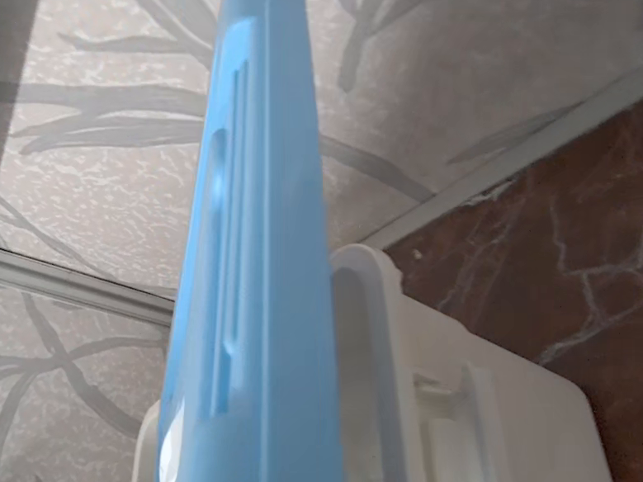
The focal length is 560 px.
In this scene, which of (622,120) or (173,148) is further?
(173,148)

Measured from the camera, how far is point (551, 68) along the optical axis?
0.423 m

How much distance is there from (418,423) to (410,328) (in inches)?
1.87

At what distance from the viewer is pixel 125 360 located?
2.379ft

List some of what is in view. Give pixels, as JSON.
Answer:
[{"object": "lid", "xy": [261, 299]}]

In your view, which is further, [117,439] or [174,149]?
[117,439]

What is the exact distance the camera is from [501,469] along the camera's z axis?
0.203 meters

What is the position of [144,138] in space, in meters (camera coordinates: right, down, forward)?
(-0.160, -0.085, 0.484)

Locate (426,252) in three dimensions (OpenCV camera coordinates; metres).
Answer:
(0.084, 0.012, 0.500)

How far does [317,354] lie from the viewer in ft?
0.237

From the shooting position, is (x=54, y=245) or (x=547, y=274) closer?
(x=547, y=274)

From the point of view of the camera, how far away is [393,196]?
0.549 metres

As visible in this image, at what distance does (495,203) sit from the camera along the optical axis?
45.5 cm

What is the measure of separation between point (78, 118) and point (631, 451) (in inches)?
17.49

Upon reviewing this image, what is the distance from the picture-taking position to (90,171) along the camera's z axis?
1.713 ft

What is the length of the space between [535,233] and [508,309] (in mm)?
51

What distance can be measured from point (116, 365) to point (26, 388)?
12.0 centimetres

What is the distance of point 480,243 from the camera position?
45.3 cm
